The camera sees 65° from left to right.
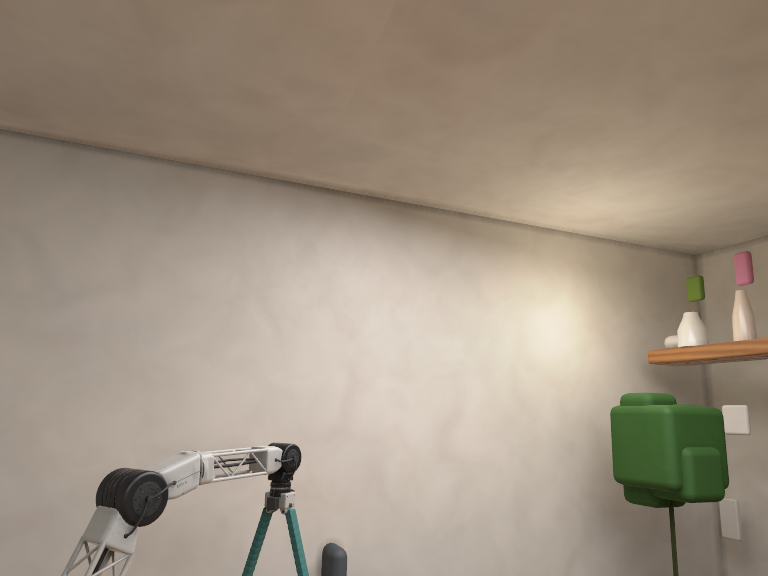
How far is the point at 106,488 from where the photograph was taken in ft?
4.646

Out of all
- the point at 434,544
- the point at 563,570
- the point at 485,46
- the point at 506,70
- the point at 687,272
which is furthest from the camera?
the point at 687,272

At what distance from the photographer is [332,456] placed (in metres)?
3.190

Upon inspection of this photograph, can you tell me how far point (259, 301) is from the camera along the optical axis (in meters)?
3.188

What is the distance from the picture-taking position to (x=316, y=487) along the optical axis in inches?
123.10

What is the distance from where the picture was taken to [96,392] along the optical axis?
9.197 ft

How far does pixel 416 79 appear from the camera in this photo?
232.7 centimetres

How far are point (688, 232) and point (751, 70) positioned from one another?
2.041 metres

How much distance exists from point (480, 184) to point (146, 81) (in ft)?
5.853

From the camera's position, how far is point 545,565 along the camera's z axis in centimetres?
357.9

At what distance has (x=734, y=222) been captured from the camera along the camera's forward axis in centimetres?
384.2

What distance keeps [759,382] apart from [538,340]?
156.4 cm

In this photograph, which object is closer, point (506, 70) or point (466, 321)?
point (506, 70)

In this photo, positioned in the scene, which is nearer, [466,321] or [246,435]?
[246,435]

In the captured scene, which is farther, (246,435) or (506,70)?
(246,435)

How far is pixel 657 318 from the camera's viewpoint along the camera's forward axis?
4.312m

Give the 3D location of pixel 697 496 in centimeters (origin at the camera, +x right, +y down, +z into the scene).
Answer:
(158.3, 105.3, 302.1)

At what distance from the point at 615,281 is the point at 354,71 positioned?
271.7 centimetres

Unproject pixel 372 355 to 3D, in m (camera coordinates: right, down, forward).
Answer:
(-0.065, 0.382, 3.387)

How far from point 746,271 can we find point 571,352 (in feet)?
3.668

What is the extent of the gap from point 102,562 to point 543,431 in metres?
2.875

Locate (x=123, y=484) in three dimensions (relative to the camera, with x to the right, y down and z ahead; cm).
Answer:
(-60.6, 45.7, 139.3)

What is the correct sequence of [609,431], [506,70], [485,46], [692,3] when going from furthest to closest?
[609,431] → [506,70] → [485,46] → [692,3]
